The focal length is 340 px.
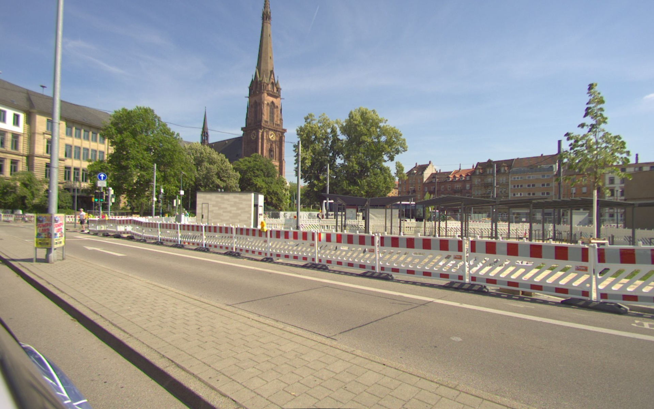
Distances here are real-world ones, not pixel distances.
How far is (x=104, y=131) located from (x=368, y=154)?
48946 mm

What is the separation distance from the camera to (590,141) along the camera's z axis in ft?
37.0

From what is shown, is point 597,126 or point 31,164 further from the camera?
point 31,164

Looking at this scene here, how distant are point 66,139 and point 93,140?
5949 mm

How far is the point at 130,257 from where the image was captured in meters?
11.5

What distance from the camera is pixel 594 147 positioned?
37.4ft

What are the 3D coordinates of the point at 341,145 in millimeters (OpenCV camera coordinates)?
(3688, -10868, 65322)

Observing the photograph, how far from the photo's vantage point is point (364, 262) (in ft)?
37.1

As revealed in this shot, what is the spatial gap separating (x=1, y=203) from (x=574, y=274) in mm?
74961

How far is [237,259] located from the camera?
11818 millimetres

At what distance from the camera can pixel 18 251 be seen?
469 inches

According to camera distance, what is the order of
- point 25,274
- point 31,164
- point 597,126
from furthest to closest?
point 31,164, point 597,126, point 25,274

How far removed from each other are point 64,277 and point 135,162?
59.2 meters

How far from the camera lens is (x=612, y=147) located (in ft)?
36.5

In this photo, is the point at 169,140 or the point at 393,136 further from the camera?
the point at 169,140

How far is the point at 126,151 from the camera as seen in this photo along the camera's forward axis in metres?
61.1

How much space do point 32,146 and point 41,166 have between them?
362cm

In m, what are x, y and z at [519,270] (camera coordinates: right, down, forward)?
(5.81, 1.92, 9.98)

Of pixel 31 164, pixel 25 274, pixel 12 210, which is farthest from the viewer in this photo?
pixel 31 164

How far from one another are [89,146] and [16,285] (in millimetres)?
79933

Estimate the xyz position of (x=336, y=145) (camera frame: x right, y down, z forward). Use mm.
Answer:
(2518, -9778, 58702)

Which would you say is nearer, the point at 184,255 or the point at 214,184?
the point at 184,255

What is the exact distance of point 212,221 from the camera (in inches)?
856
